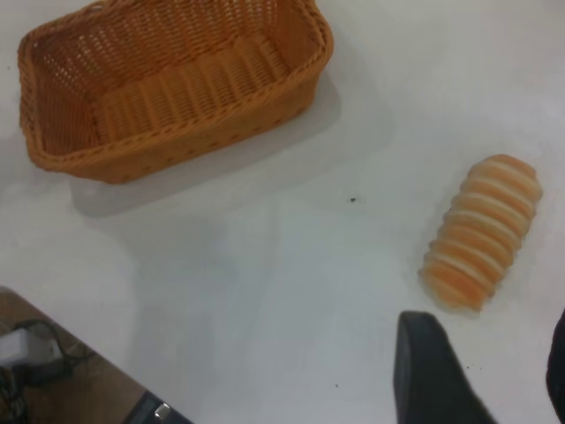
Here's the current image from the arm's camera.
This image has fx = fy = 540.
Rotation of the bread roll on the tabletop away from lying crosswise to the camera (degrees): 59 degrees
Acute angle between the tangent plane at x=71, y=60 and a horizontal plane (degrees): 83 degrees
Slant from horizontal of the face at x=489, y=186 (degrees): 5 degrees
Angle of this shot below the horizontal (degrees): 59 degrees
